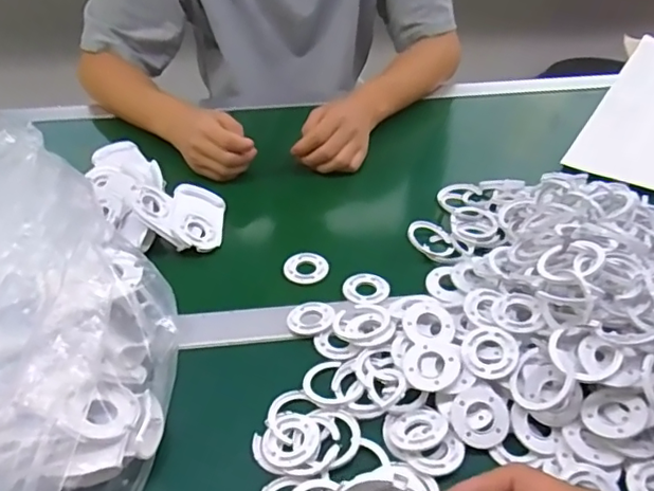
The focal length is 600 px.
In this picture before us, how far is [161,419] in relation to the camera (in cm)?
45.1

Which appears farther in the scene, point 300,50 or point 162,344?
point 300,50

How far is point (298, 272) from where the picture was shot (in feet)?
2.004

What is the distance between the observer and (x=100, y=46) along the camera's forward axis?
0.842 metres

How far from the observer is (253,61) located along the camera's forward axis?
935 millimetres

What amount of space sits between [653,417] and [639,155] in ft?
1.709

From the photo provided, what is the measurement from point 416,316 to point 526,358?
95 mm

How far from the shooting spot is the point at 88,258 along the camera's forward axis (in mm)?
449

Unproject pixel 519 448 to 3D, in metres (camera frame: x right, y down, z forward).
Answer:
(0.145, 0.153, 0.451)

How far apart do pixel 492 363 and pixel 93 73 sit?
68.9 centimetres

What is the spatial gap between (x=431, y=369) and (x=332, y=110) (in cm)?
36.3

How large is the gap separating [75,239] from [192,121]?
0.330 metres

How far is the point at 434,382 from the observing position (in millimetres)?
466

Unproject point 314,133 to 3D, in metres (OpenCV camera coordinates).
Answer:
(-0.015, -0.134, 0.716)

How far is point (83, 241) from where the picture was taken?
450mm

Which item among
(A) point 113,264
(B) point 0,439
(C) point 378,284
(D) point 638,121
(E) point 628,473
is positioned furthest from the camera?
(D) point 638,121

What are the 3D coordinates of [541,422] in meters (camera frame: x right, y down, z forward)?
(0.162, 0.134, 0.452)

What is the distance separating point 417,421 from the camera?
464 mm

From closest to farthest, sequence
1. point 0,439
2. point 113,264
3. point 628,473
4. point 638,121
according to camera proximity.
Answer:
point 0,439 < point 628,473 < point 113,264 < point 638,121

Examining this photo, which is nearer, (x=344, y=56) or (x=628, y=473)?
(x=628, y=473)

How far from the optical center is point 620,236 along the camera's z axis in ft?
1.685

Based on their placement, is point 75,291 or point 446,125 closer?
point 75,291

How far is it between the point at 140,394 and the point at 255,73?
621 millimetres
